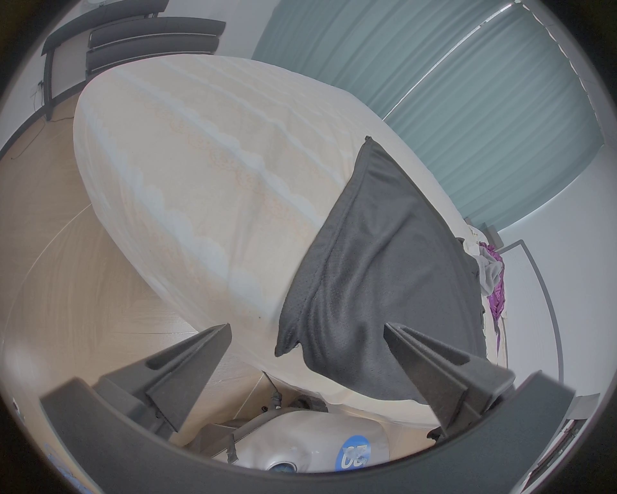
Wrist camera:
Along the viewing direction, how far away is the spot at 435,168 (centimeters)? Round it.
Answer:
123 cm
Estimate depth: the spot at 362,236. Answer in centimeters. Round it.
Answer:
14 cm
depth from camera for the spot at 219,382
Answer in centimeters. Round it.
Answer:
34 cm
